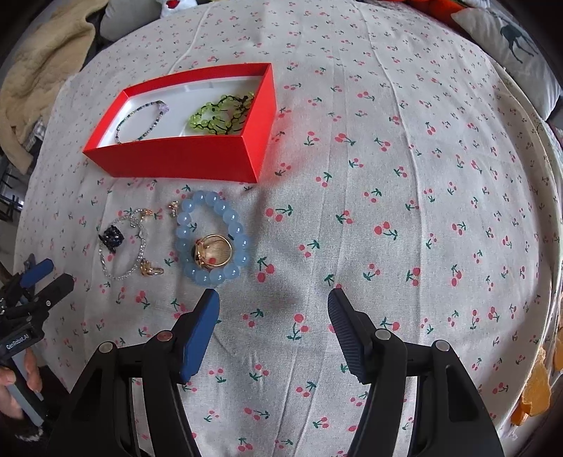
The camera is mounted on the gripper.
Prompt: Is pixel (397, 280) farther from the camera than pixel (167, 240), or is it the other way around?
1: pixel (397, 280) 2: pixel (167, 240)
Response: 2

Prompt: Is the cherry-print bedspread located at (387, 176) farther from the camera than pixel (133, 193), or is it the other way around?
1: pixel (133, 193) 2: the cherry-print bedspread located at (387, 176)
Response: 1

Prompt: Is the red box located at (183, 158) farther from the camera than pixel (427, 109), or is it the other way around?
1: the red box located at (183, 158) 2: pixel (427, 109)
Response: 2

